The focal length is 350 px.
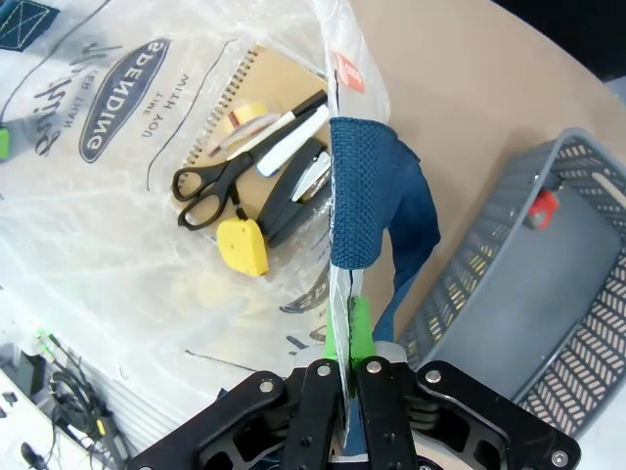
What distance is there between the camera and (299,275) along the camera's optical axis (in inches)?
15.82

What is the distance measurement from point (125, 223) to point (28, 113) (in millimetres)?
299

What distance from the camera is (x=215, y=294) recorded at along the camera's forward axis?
424mm

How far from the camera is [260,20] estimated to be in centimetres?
35.4

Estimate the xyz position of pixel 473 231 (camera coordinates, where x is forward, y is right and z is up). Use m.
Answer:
(0.340, 0.165, 0.011)

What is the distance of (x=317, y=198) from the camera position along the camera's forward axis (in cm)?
35.2

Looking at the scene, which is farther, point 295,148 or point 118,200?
point 118,200

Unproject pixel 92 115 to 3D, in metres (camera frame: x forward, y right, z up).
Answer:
(0.408, -0.312, 0.179)

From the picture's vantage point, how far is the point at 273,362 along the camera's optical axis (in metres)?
0.429

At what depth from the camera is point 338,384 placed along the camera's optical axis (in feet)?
0.319

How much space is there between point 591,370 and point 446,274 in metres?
0.213

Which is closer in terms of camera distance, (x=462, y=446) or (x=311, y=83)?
(x=462, y=446)

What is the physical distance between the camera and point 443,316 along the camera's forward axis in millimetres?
289

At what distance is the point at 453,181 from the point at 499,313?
165 millimetres

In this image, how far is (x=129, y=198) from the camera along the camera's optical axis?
42.1 centimetres

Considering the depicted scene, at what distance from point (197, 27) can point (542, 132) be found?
428 mm

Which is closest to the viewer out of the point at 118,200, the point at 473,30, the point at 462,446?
the point at 462,446
